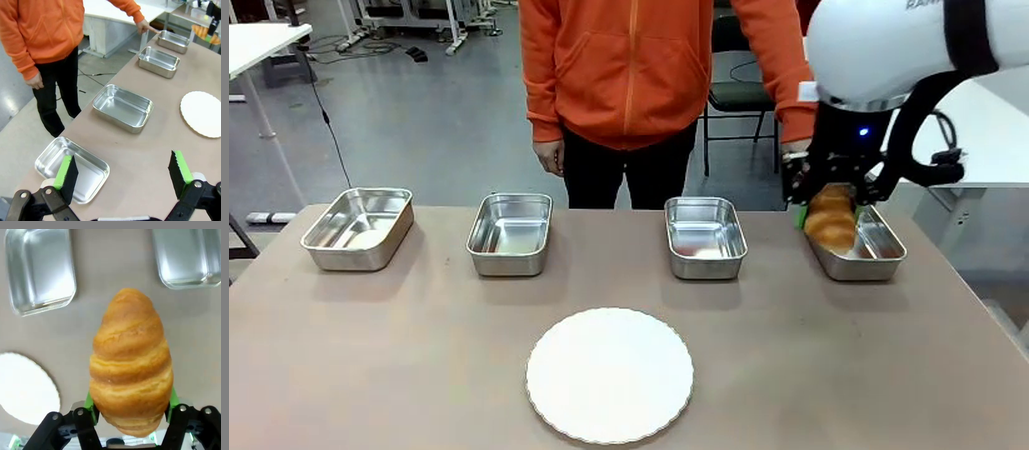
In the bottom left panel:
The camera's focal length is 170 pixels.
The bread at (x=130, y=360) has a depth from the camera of ten centimetres.
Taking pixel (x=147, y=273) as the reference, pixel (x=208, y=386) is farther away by seven centimetres.
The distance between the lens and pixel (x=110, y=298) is thirty-one centimetres.
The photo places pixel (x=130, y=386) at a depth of ten centimetres.
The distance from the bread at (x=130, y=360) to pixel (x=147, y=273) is twenty-three centimetres.
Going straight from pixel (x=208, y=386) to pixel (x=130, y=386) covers thirty-five centimetres.
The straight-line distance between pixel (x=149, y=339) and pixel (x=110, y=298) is twenty-two centimetres.
